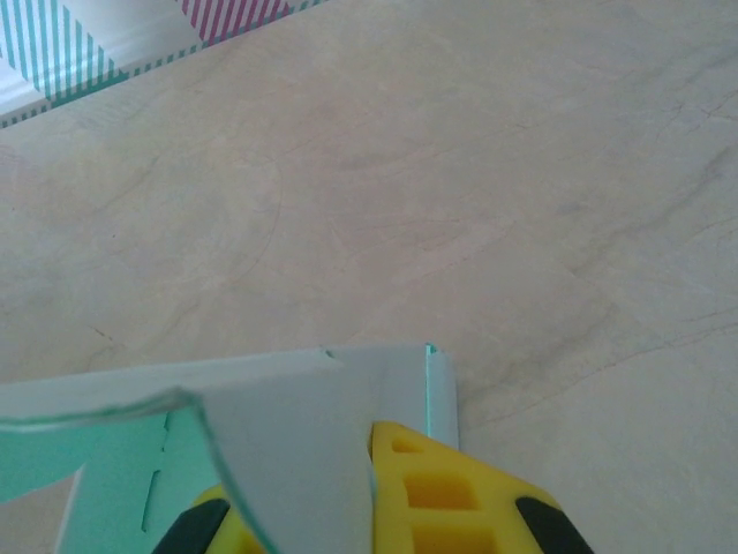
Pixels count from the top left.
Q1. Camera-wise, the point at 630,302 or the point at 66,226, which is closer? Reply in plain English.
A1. Of the point at 630,302 and the point at 66,226, the lower depth value goes to the point at 630,302.

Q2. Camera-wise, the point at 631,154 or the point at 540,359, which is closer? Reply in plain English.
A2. Of the point at 631,154 and the point at 540,359, the lower depth value goes to the point at 540,359.

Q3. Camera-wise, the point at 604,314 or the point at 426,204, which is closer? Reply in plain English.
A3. Of the point at 604,314 and the point at 426,204, the lower depth value goes to the point at 604,314.

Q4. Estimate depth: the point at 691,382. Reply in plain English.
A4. From where the picture was taken, the point at 691,382 is about 17.2 cm away.

